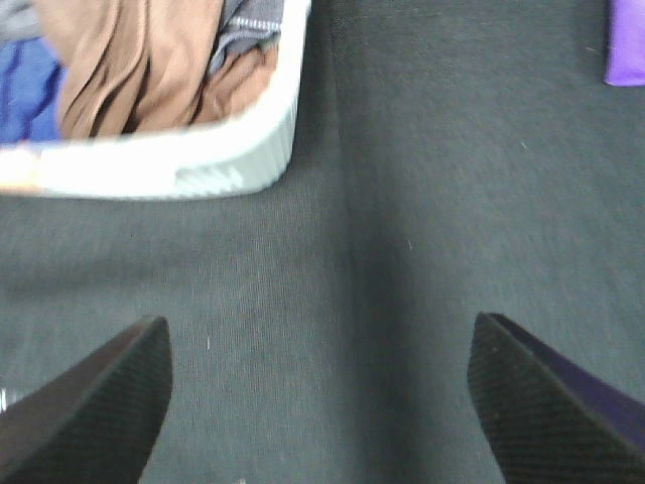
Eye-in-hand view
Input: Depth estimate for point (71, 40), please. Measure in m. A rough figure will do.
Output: 0.36 m from the camera.
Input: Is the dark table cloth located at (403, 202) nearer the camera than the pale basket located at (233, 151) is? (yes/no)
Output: no
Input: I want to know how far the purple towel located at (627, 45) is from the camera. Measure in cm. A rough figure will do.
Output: Depth: 41 cm.
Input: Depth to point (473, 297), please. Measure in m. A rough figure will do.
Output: It's about 0.41 m away.
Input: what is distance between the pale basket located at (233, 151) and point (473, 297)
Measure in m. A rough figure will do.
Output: Close to 0.25 m.
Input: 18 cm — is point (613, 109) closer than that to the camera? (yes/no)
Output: no
